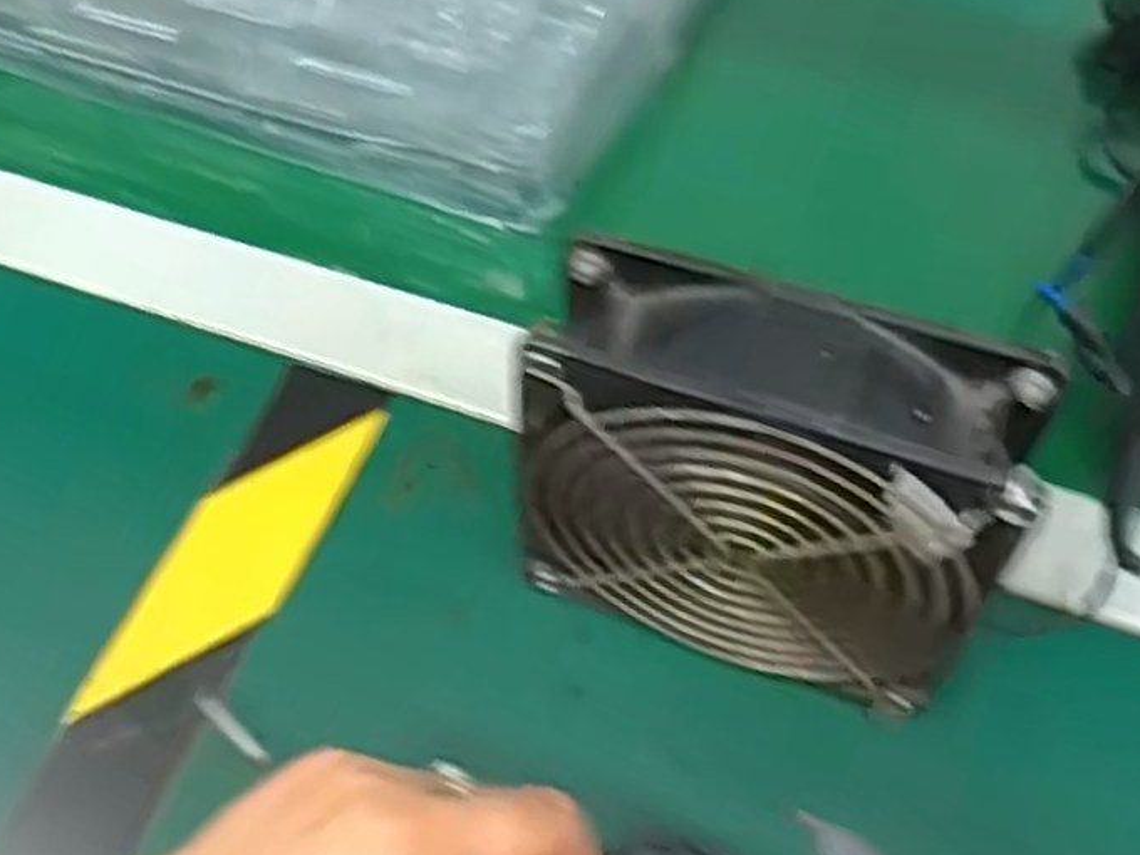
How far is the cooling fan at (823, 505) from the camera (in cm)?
31.6
